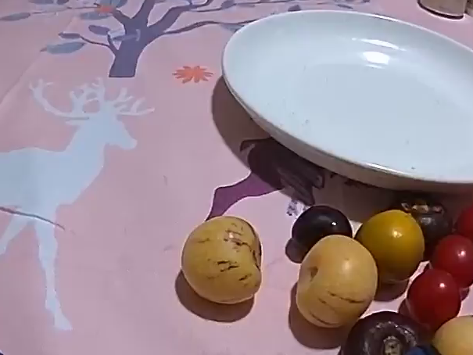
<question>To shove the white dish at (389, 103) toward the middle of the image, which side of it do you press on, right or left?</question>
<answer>right</answer>
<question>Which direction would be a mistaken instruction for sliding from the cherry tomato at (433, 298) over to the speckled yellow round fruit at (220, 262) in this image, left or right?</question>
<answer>right</answer>
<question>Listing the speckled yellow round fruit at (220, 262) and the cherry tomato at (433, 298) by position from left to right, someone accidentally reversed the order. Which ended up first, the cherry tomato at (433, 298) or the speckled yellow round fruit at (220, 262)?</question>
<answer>the cherry tomato</answer>
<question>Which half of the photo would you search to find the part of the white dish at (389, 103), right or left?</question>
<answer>right</answer>
